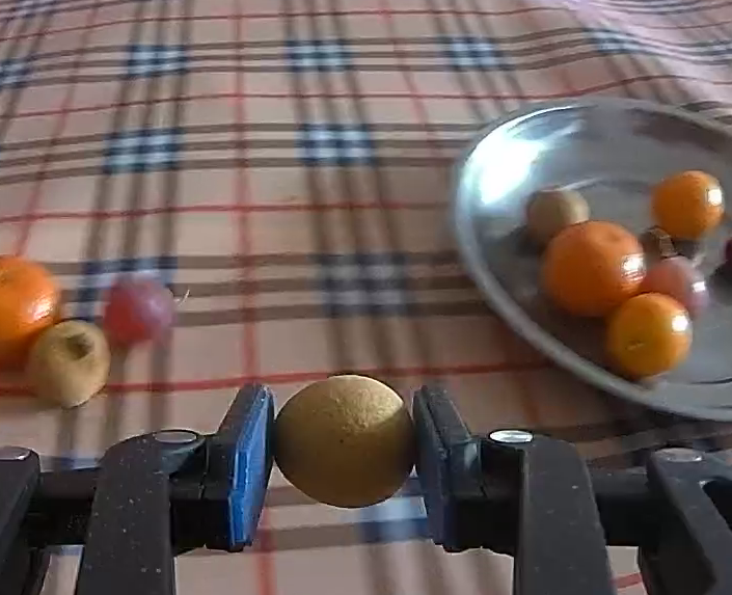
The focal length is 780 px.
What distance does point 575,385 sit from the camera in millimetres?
286

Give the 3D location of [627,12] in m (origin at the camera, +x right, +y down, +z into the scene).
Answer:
(0.203, -0.214, 0.541)

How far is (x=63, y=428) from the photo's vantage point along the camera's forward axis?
0.253 m

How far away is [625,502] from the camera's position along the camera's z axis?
0.092 m

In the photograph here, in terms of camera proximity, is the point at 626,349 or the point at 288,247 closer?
the point at 626,349

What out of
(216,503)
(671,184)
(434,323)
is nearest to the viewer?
(216,503)

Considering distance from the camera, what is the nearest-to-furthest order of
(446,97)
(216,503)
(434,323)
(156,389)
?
(216,503) → (156,389) → (434,323) → (446,97)

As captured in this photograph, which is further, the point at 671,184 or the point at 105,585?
the point at 671,184

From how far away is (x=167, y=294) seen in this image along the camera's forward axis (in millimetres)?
286

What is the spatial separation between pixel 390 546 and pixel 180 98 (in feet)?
0.920

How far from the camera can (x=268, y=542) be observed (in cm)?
22.7

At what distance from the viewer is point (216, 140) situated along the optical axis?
0.380 m

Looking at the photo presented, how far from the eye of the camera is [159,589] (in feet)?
0.226

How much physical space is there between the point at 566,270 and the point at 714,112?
19.3 centimetres

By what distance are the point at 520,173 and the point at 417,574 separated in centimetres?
21.2

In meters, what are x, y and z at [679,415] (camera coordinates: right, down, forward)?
(0.120, 0.047, 0.278)

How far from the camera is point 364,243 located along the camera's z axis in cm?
33.6

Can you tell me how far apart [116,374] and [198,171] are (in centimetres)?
12.5

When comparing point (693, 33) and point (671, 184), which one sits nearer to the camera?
point (671, 184)

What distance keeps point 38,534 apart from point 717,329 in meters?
0.302

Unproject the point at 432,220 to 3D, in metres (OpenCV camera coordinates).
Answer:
(0.030, -0.035, 0.352)

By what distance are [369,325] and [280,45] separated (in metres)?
0.237

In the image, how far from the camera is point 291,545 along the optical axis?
227 millimetres
